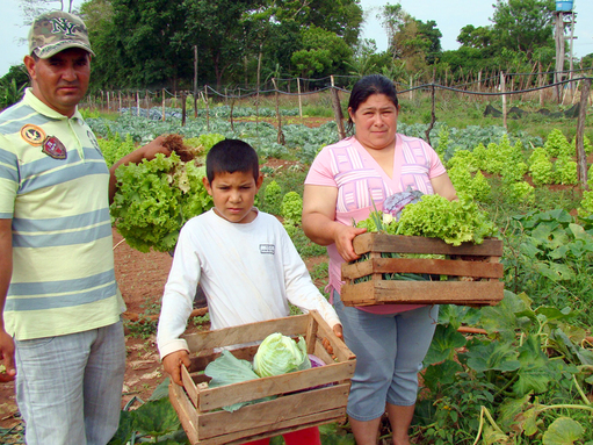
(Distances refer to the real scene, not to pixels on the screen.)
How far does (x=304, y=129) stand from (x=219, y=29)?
2721 centimetres

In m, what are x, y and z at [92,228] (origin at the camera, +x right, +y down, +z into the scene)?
(-0.88, 0.03, 2.06)

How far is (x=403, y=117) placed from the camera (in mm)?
21381

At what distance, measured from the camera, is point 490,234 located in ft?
7.17

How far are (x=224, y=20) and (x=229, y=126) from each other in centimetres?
2459

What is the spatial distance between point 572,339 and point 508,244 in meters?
1.09

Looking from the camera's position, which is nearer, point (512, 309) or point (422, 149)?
point (422, 149)

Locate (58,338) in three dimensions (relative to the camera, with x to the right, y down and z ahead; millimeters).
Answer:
(-978, 477, 1961)

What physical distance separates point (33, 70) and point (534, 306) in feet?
13.3

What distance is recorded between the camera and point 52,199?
6.32ft

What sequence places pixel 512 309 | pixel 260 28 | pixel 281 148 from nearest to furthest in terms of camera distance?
pixel 512 309 < pixel 281 148 < pixel 260 28

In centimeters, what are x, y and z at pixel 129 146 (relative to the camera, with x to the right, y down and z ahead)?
(-401, -181, 1141)

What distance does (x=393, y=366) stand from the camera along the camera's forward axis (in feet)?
8.36

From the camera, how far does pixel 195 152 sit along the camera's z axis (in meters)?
4.00

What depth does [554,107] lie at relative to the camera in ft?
73.3

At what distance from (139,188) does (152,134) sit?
16375 millimetres

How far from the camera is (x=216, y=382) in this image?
1.79m

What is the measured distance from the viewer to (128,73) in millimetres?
43955

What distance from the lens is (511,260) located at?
164 inches

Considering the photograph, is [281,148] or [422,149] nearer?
[422,149]

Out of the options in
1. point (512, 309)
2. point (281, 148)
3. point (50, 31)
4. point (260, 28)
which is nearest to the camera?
point (50, 31)

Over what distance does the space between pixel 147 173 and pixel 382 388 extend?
2.42m

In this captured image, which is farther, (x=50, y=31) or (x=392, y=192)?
(x=392, y=192)
